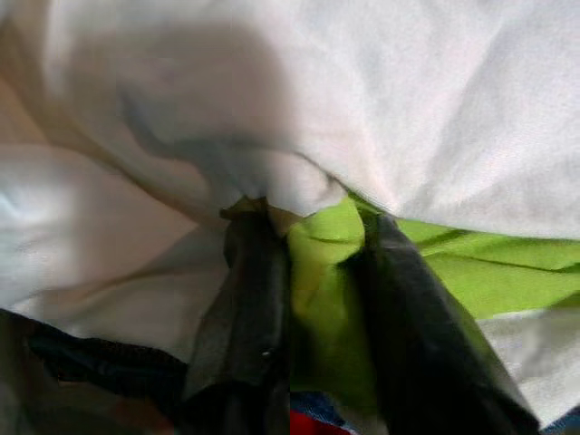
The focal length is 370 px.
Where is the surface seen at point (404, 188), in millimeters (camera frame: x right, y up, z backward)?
(28, 6, -90)

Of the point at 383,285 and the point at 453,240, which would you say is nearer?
the point at 383,285

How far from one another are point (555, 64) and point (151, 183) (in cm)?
10.1

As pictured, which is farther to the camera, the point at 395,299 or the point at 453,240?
the point at 453,240

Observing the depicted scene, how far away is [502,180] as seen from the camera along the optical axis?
0.094 meters

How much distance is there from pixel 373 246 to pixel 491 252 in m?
0.052

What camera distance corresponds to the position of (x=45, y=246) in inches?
3.87

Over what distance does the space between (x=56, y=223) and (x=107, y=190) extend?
0.017 meters

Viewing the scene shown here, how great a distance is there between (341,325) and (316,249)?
0.051 feet

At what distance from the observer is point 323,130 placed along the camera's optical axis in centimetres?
7.2

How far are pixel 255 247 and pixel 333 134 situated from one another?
2.8cm

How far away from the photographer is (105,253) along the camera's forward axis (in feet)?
0.327

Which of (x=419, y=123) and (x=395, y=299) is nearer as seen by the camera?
(x=395, y=299)

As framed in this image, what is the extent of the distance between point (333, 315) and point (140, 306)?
0.201 ft

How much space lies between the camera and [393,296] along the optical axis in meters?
0.065

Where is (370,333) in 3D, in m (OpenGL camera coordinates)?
(0.016, -0.024, -0.072)

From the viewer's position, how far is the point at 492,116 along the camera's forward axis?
0.089 m

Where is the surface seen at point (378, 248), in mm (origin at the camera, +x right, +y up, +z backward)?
(17, -7, -72)

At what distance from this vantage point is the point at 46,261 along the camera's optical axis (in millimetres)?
99

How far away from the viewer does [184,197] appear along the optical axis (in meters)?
0.091

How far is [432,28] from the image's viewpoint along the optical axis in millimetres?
81
